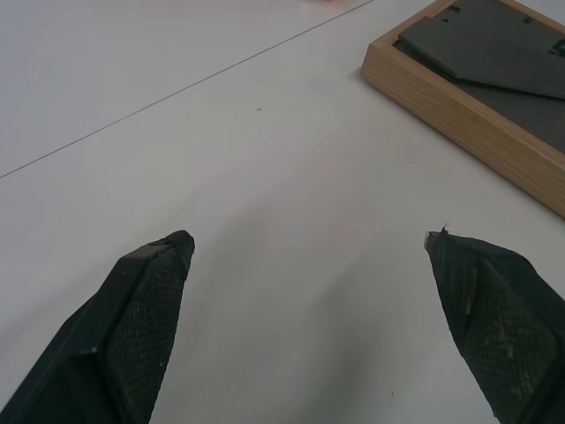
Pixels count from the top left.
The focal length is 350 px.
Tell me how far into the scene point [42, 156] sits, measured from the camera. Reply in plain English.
Its depth is about 176mm.
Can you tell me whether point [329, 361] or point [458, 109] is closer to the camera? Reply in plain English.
Point [329, 361] is the nearer one.
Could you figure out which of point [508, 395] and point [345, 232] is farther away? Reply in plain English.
I think point [345, 232].
